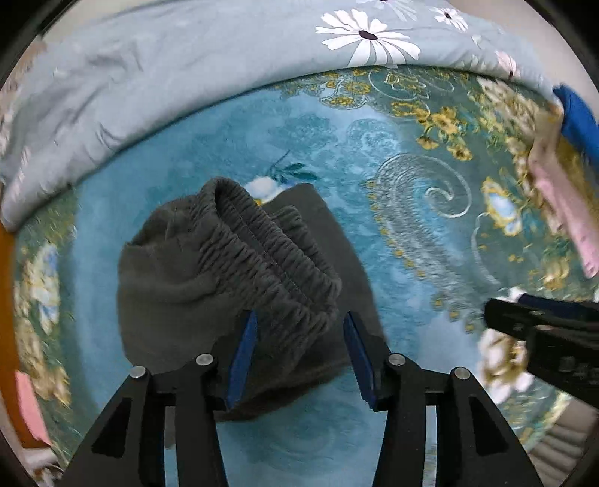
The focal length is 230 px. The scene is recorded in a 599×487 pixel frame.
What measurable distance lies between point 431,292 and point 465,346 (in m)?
0.085

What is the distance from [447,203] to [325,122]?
0.641 feet

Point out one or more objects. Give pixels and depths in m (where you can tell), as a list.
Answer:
- grey pants (224, 270)
- teal bedspread (157, 157): 0.318 m
- elastic waistband (270, 247)

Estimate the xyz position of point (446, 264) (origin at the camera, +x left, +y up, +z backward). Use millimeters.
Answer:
(-169, -8, -223)

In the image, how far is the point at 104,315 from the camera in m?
0.268

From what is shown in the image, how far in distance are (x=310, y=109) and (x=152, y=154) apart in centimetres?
28.3

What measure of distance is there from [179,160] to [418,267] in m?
0.372

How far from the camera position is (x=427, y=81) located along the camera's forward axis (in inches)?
11.38

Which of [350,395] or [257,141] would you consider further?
[257,141]

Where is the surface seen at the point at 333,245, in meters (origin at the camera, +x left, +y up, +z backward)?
(-0.036, 0.012, -0.234)

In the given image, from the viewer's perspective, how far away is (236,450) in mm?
212

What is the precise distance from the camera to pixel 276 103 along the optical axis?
11.61 inches

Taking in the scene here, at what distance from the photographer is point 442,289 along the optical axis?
0.715 ft

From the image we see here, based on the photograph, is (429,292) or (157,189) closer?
(429,292)

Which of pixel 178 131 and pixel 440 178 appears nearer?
pixel 440 178

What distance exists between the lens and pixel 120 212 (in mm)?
304

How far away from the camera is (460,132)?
26.0 cm

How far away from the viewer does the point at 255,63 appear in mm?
277
